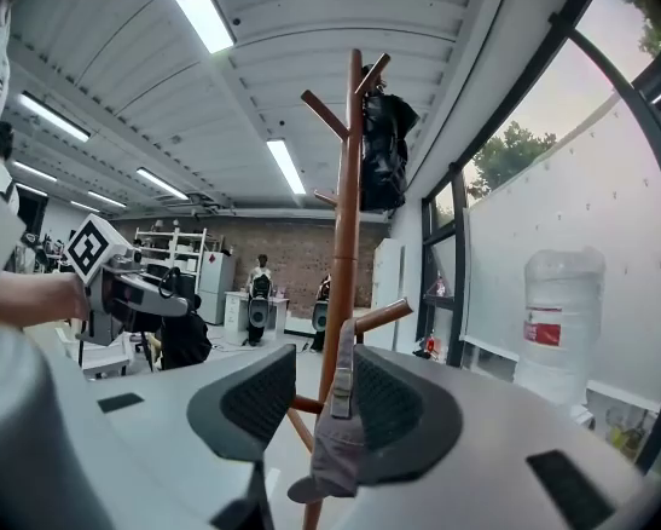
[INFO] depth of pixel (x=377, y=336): 2.55 metres
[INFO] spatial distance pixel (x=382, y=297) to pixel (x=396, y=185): 2.49 metres
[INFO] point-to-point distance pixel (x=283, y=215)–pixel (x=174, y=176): 2.37 metres
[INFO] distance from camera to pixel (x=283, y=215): 3.84 metres
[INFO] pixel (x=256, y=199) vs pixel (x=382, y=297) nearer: pixel (x=382, y=297)
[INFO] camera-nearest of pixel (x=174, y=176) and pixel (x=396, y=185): pixel (x=396, y=185)
